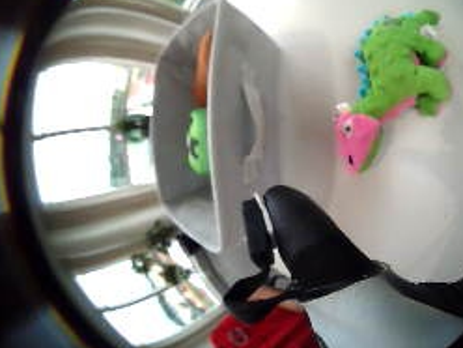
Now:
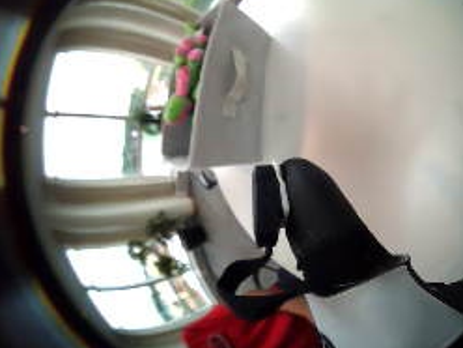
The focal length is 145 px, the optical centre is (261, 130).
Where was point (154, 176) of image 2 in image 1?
[145, 185]
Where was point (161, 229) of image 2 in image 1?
[160, 238]
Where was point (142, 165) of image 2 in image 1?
[131, 175]
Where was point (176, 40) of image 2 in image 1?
[154, 37]
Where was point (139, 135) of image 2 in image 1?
[123, 142]
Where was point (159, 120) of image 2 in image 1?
[143, 125]
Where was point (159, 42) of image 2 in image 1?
[137, 40]
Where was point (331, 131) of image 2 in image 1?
[359, 182]
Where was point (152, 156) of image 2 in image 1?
[140, 163]
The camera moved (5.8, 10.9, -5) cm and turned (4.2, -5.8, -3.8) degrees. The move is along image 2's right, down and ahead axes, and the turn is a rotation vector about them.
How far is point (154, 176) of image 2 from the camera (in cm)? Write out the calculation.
In image 1: (145, 185)
Lens distortion: too large to triangulate
Estimated depth ≈ 193.8 cm
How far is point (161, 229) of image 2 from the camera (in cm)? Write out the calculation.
In image 1: (160, 238)
Lens distortion: too large to triangulate
Estimated depth ≈ 138.9 cm
